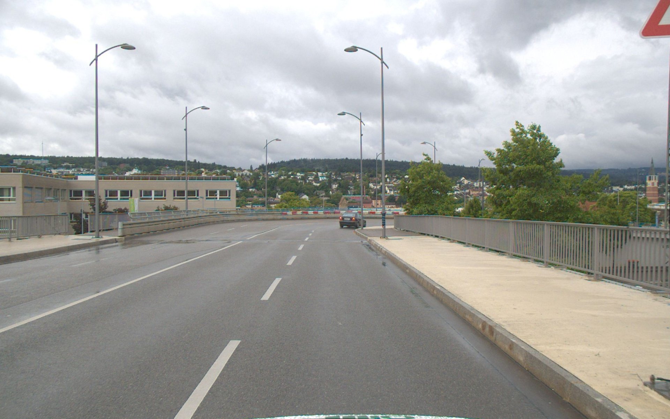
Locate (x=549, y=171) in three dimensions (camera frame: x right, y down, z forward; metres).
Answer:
(10.17, -1.58, 27.50)

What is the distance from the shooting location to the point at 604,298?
826cm

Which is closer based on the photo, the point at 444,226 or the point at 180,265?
the point at 180,265

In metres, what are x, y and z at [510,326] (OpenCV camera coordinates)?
(1.99, 1.34, 6.60)

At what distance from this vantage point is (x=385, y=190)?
26.7m

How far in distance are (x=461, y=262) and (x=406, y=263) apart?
1386mm

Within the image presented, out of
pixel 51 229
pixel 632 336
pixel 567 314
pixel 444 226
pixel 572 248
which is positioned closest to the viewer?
pixel 632 336

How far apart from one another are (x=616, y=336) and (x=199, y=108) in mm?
40207

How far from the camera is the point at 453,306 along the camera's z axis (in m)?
8.90

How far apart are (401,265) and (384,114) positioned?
1271cm

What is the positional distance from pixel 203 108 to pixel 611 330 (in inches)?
1567

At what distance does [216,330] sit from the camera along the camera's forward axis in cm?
697

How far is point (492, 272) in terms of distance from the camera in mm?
11774

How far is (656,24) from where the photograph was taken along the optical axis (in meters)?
4.06

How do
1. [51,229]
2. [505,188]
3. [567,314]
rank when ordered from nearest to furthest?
[567,314] < [51,229] < [505,188]

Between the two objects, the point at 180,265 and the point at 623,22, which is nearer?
the point at 623,22

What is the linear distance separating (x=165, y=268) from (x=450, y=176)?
28231 mm

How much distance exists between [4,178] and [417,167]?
46754 millimetres

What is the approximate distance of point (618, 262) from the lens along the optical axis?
987 cm

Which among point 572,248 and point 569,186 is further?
point 569,186

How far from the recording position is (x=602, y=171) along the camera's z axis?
28.0 metres

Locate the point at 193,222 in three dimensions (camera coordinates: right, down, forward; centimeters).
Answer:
(-1111, 117, 4245)

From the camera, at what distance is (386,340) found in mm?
6678
